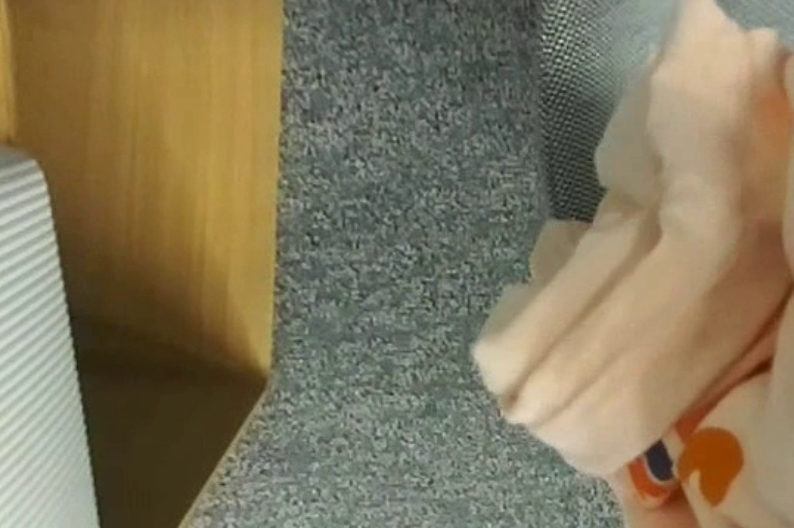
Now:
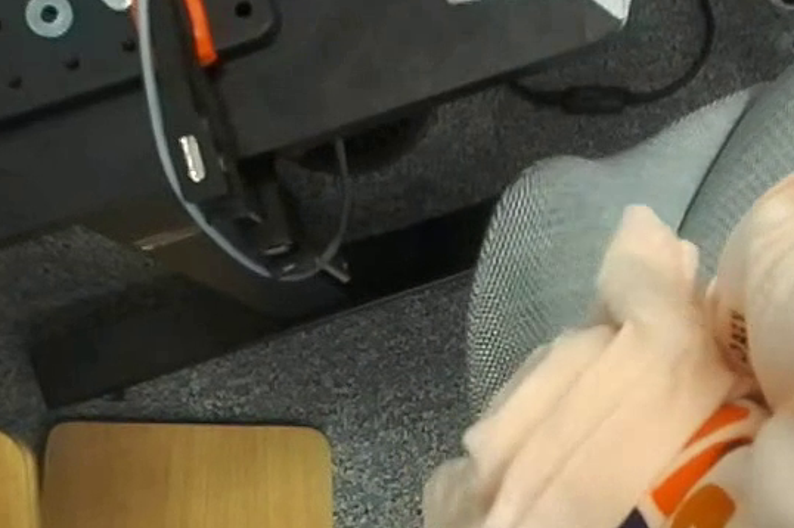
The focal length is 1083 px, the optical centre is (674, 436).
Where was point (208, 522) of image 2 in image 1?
[143, 56]
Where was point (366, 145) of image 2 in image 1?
out of view
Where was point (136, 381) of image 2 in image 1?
out of view
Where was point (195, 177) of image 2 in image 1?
out of view
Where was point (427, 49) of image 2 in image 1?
out of view
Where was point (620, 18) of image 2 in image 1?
out of view
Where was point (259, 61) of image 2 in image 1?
out of view
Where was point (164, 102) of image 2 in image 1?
out of view
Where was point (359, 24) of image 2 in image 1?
out of view
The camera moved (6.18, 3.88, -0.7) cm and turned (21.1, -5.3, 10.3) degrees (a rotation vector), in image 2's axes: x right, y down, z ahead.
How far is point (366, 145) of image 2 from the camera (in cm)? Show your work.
Same point in image 1: out of view, so can't triangulate
Depth ≈ 124.5 cm
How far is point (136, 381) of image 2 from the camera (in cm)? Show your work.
Same point in image 1: out of view, so can't triangulate
Depth ≈ 118.2 cm
